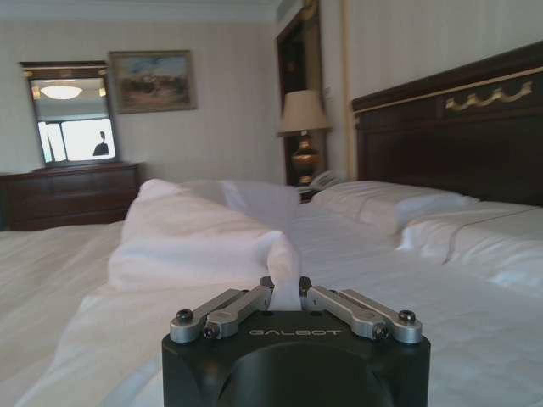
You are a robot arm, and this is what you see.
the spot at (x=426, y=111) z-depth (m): 1.56
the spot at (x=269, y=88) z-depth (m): 3.75
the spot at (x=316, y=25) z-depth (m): 2.63
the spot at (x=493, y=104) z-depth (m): 1.23
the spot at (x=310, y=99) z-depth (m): 2.47
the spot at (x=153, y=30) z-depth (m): 3.36
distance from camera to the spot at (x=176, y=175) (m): 3.65
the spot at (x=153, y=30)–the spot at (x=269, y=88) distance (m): 1.32
